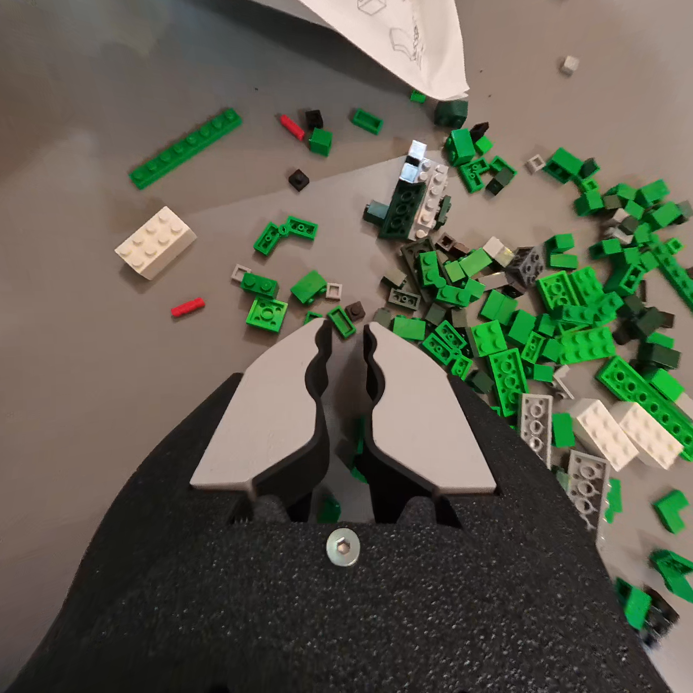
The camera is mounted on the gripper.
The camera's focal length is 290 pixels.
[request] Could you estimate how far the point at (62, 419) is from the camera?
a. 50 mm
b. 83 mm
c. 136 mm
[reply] c
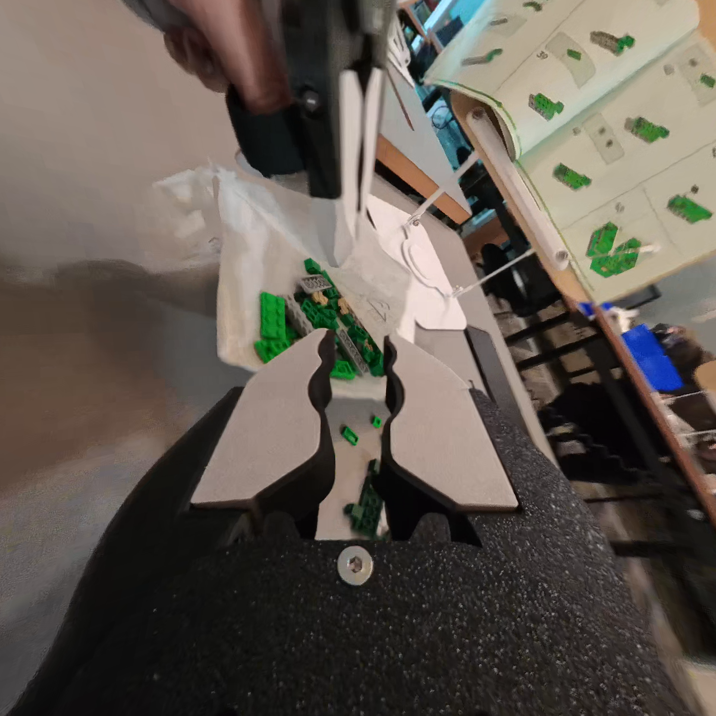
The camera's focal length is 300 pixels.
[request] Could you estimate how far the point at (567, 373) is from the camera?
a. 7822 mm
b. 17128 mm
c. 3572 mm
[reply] c
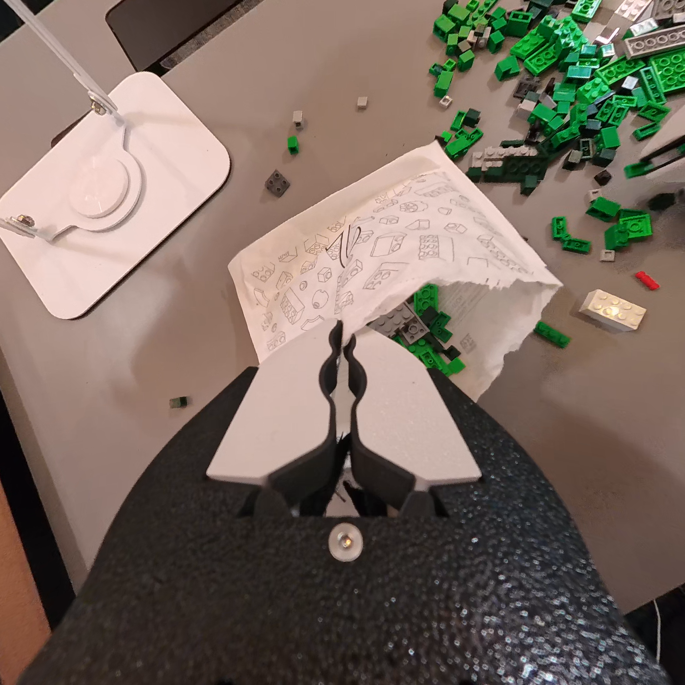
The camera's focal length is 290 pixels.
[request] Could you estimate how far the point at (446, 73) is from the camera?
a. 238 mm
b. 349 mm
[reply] a
